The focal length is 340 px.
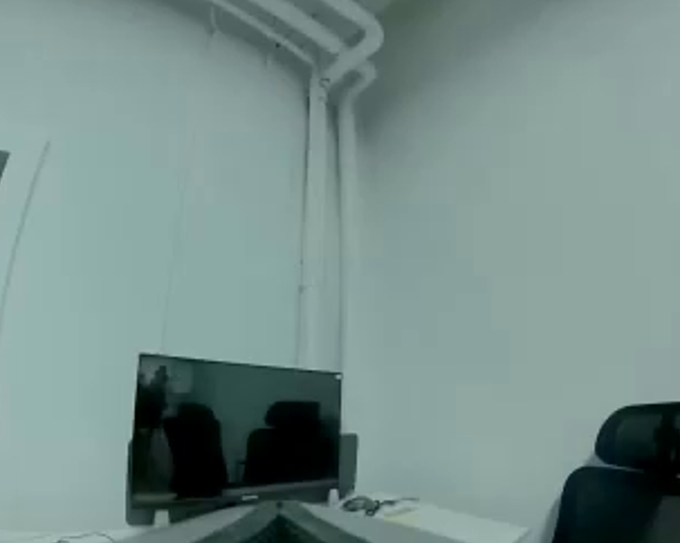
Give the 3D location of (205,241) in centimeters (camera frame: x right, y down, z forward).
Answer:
(-45.8, -11.5, 111.3)

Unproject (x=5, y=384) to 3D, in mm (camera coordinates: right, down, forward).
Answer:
(-839, 252, 567)

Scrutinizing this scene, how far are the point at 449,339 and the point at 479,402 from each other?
258 mm

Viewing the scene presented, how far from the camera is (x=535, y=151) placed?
4.019 feet

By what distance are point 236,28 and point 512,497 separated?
2.280 metres

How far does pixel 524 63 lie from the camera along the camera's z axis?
1.347 meters

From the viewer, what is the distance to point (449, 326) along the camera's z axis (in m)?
1.278

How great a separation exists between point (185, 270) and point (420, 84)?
5.146 feet

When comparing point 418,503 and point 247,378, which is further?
point 418,503

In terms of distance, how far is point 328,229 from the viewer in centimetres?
154.3

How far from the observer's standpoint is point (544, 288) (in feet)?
3.524

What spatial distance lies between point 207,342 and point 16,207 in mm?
713

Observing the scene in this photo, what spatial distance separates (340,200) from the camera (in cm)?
163.5

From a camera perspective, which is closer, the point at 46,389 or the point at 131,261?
the point at 46,389

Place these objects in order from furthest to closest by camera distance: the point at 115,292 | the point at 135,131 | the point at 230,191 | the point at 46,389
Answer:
the point at 230,191 → the point at 135,131 → the point at 115,292 → the point at 46,389

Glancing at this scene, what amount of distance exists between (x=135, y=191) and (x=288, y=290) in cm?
66.1

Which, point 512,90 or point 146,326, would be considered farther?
point 512,90

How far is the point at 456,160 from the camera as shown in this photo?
1483 mm

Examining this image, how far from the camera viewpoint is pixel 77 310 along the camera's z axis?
76.0cm

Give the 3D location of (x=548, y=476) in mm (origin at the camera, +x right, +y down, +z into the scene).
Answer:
(669, 589, 860)

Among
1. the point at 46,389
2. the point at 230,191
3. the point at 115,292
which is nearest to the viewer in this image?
the point at 46,389

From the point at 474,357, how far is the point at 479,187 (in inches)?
26.43

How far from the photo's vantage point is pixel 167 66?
3.934 feet
